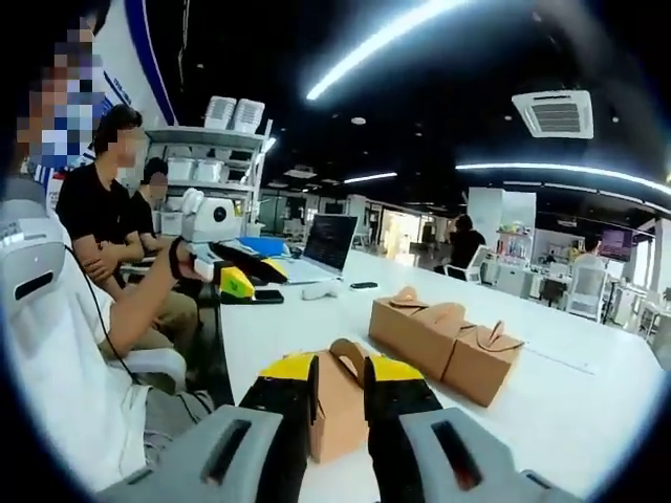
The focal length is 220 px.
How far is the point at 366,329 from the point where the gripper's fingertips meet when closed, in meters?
0.363

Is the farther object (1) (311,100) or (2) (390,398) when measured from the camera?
(1) (311,100)

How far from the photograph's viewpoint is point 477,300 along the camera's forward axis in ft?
2.440

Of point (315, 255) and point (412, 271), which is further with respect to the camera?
point (412, 271)

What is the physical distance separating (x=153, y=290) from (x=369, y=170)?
5.446 meters

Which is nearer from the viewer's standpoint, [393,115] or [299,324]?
[299,324]

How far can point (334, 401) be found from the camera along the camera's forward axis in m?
0.151

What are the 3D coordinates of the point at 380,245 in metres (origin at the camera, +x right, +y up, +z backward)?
(0.983, 0.196, -5.436)

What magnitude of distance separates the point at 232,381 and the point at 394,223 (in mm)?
5430

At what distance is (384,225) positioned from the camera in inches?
212.87

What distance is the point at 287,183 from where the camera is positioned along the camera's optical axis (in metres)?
5.640

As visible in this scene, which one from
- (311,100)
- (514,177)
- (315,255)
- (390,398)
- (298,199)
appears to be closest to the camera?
(390,398)

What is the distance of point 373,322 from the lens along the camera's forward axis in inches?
16.94

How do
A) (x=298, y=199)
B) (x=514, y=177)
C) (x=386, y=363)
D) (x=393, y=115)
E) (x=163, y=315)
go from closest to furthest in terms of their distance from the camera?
1. (x=386, y=363)
2. (x=163, y=315)
3. (x=393, y=115)
4. (x=514, y=177)
5. (x=298, y=199)

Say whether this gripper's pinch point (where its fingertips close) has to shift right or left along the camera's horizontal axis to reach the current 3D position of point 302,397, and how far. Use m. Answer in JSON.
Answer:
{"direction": "left", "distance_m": 0.026}

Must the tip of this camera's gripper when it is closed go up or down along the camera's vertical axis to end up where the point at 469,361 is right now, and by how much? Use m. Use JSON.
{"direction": "down", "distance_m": 0.098}

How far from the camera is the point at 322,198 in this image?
5650 millimetres

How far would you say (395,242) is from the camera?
17.678 ft

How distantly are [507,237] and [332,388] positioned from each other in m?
4.263

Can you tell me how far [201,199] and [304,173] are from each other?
553.3cm

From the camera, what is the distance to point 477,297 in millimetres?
786

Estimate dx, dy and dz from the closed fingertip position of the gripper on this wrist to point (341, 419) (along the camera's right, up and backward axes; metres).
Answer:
(-0.011, -0.074, -0.009)

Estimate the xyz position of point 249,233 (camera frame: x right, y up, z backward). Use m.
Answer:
(-0.944, 0.211, -2.132)

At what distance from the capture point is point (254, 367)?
11.21 inches

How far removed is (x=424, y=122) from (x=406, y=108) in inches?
16.44

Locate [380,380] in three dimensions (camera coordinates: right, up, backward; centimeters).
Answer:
(1.6, -5.2, -7.9)

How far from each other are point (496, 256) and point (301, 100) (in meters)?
3.911
